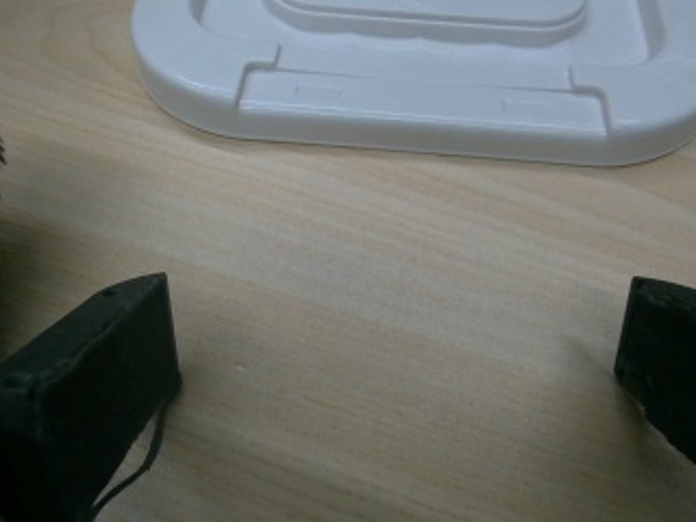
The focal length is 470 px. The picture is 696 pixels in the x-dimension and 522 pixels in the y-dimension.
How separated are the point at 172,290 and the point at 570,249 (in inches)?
3.72

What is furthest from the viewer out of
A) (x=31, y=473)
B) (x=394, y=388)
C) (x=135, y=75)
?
(x=135, y=75)

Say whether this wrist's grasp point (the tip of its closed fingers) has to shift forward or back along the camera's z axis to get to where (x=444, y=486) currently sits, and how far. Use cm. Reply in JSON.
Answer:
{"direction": "back", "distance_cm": 2.3}

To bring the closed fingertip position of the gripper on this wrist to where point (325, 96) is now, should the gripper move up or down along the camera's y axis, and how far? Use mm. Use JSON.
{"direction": "up", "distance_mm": 49}

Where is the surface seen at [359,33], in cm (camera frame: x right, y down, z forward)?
(0.4, -6.7, 13.9)

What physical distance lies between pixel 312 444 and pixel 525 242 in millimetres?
68

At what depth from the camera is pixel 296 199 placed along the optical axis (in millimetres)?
120

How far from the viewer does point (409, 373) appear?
0.10 metres

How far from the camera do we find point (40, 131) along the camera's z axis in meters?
0.13

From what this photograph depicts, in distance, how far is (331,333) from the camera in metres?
0.10

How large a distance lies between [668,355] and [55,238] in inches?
5.10

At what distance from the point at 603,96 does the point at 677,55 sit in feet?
0.09

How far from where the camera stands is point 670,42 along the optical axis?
0.13m

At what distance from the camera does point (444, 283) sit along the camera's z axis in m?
0.11

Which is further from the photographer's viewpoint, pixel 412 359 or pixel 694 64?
pixel 694 64

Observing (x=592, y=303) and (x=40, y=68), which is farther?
(x=40, y=68)

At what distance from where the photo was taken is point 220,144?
12.8 cm

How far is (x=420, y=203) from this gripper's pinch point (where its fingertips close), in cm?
2.4

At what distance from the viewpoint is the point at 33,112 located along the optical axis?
13.4 centimetres

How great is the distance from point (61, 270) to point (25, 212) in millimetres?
22

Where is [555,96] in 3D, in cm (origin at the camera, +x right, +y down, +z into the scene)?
(5.4, -4.3, 12.2)

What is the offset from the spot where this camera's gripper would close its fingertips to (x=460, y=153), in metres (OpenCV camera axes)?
(0.020, -0.035, 0.014)

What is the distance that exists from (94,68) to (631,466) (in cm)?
17.2

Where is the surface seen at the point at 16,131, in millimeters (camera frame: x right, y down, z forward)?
(-91, -36, 131)

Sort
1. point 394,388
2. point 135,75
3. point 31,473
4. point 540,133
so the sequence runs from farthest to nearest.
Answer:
point 135,75
point 540,133
point 394,388
point 31,473

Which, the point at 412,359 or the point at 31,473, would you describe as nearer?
the point at 31,473

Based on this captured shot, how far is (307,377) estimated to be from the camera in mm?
99
